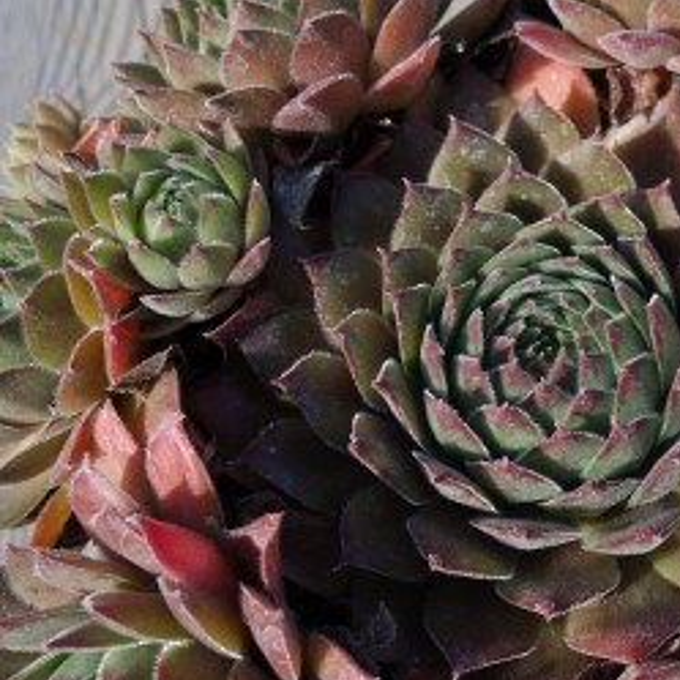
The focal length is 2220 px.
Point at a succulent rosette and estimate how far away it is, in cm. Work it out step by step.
Location: (577, 394)
Opposite edges: (479, 77), (637, 662)
Size in pixels = √((637 − 479)² + (662 − 77)²) = 606 px
Physical size ≈ 8.8 cm
Depth = focal length × physical size / size in pixels = 2220 × 8.8 / 606 = 32.2 cm
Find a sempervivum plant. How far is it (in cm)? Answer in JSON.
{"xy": [309, 39], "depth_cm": 34.0}
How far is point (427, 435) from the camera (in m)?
0.321
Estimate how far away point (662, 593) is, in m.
0.323
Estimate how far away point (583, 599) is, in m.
0.314
